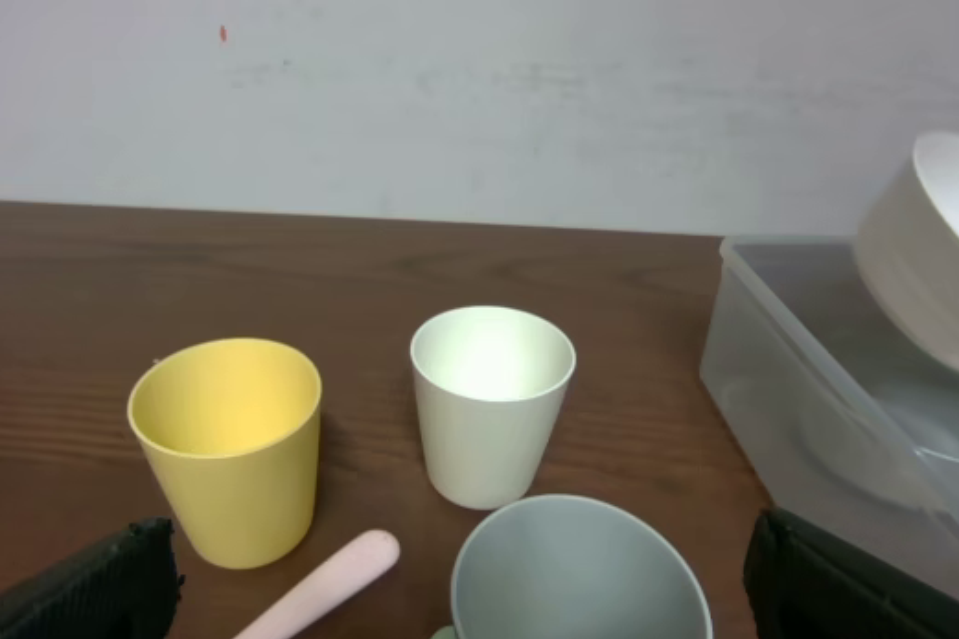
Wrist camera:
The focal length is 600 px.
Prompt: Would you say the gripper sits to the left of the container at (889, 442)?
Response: yes

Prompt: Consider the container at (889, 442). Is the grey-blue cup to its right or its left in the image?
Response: left

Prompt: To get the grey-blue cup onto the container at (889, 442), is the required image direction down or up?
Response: up

